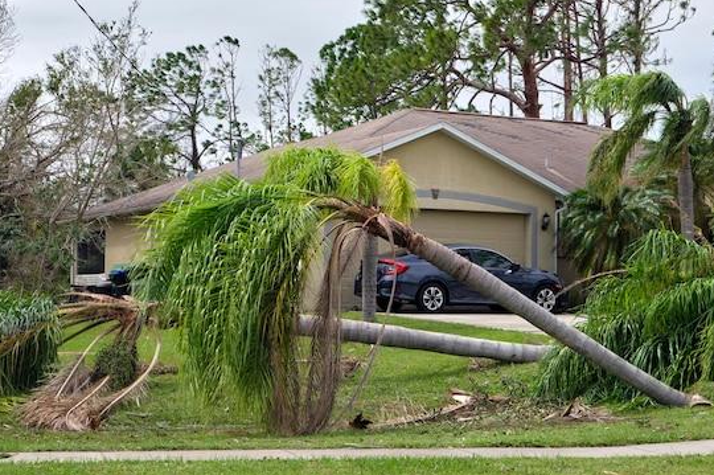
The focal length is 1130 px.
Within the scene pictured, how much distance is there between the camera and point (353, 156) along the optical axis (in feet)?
50.8

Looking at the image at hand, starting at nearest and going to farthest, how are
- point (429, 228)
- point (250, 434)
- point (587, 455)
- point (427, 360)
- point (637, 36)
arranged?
point (587, 455) < point (250, 434) < point (427, 360) < point (429, 228) < point (637, 36)

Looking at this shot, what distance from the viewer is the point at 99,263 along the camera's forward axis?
42.0 metres

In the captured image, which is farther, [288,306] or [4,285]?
[4,285]

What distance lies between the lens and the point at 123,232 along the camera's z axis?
126 feet

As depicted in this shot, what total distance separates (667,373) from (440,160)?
14.5m

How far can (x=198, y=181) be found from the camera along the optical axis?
1509 centimetres

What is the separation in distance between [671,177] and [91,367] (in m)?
16.9

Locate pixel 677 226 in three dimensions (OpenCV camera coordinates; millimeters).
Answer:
(7826, -257, 27676)

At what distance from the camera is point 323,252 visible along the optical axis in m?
13.5

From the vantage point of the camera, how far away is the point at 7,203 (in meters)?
31.8

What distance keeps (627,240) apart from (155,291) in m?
16.3

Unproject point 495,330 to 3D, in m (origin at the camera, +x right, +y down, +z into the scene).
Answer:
(2.61, 1.75, 21.33)

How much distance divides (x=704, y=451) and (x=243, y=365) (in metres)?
5.05

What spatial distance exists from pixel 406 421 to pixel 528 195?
55.4 ft

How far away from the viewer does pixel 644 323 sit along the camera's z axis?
16021 millimetres

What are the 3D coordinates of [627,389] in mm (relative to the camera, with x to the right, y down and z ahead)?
(3642, 2049, 15242)

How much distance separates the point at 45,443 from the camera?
12422 millimetres

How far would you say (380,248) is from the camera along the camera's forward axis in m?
26.9

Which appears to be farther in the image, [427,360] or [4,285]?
[4,285]

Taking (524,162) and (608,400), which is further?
(524,162)

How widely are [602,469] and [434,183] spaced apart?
64.1 feet

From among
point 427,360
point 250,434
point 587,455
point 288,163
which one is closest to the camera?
point 587,455
